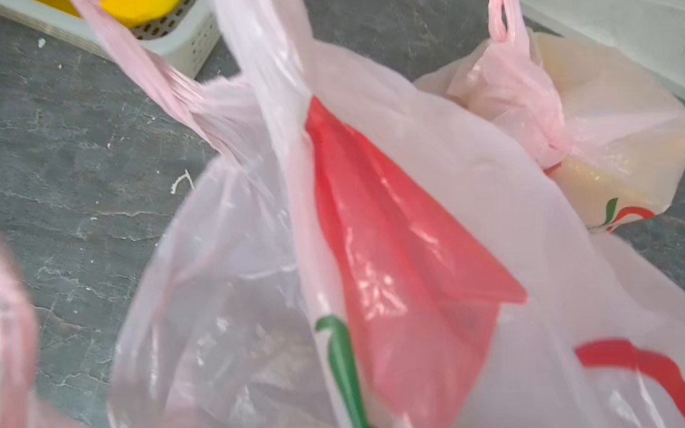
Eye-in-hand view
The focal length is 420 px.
camera range to the point at [650, 39]:
46.8 centimetres
depth of the point at [662, 198]:
29.3 centimetres
the point at [62, 70] behind the point at [619, 133] (depth):
16.9 centimetres
the point at [58, 333] camera distance:
37.5 centimetres
estimated depth of the point at [664, 34]:
45.5 centimetres
depth to the point at [103, 164]:
42.0 centimetres
point-to-point distance the point at [58, 333]–the point at [619, 133]:
46.0 centimetres
